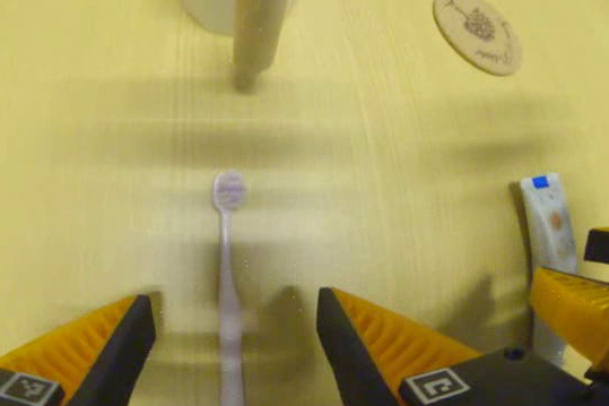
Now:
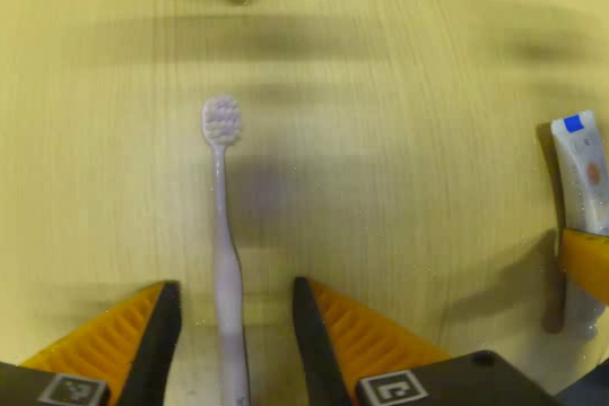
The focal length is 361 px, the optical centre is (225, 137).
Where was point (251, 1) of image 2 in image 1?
[255, 90]
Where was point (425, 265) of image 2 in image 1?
[396, 307]
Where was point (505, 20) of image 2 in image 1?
[472, 98]
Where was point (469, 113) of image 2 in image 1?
[433, 181]
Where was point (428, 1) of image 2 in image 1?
[402, 87]
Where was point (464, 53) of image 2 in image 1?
[431, 130]
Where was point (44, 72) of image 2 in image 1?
[77, 137]
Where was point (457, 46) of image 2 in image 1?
[425, 125]
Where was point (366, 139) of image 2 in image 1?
[345, 205]
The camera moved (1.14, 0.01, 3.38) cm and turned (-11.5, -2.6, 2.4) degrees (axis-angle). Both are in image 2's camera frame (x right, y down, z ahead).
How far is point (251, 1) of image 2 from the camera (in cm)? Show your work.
Same point in image 1: (255, 90)
Lens distortion: too large to triangulate
Depth ≈ 15.7 cm
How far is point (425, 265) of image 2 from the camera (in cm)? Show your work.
Same point in image 1: (396, 307)
Lens distortion: too large to triangulate
Depth ≈ 13.5 cm
